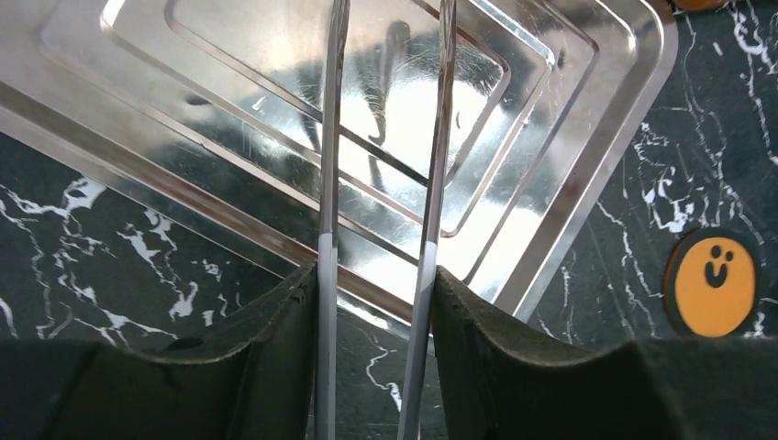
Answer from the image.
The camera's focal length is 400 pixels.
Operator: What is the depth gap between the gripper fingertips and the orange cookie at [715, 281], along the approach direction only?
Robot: 6.5 centimetres
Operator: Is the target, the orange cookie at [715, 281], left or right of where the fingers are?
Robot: right
